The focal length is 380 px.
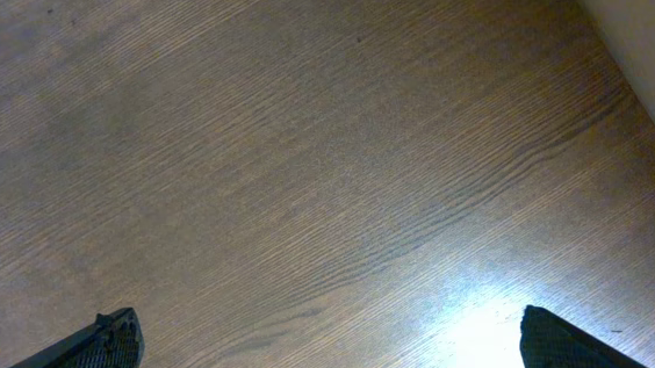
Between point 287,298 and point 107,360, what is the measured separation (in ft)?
0.86

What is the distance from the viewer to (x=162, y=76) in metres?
0.34

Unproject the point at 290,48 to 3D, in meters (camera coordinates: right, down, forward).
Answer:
(-0.034, -0.127, 0.354)

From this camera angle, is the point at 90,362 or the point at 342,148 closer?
the point at 90,362

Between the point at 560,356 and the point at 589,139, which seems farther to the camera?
the point at 589,139

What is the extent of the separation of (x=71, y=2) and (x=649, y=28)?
20.35 inches

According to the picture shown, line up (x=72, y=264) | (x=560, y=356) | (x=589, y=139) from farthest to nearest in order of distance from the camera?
(x=589, y=139) → (x=72, y=264) → (x=560, y=356)

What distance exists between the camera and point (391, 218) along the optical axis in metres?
0.35

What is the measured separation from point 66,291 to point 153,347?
0.301 ft

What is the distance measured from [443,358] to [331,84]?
271 mm

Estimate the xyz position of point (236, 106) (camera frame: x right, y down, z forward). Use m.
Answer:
(-0.084, -0.071, 0.347)

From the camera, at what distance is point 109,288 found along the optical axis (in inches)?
12.92

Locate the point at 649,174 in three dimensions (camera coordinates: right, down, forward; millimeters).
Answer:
(311, -9, 363)

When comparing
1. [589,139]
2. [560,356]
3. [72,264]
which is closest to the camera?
[560,356]

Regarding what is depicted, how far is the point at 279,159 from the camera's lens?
0.34m

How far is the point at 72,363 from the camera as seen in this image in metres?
0.07

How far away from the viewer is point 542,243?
35.2cm

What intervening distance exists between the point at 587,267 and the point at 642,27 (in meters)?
0.22

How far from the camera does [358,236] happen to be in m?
0.34

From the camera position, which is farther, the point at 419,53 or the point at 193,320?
the point at 419,53

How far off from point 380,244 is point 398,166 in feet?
0.24

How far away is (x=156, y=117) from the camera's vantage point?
342 millimetres

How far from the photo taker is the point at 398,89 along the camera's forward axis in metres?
0.36
